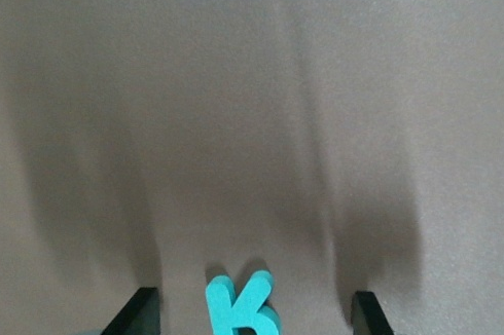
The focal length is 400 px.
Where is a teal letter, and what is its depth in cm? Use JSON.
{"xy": [243, 321], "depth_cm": 15.0}
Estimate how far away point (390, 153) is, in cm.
14.4
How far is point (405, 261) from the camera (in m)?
0.148
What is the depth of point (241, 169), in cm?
14.9
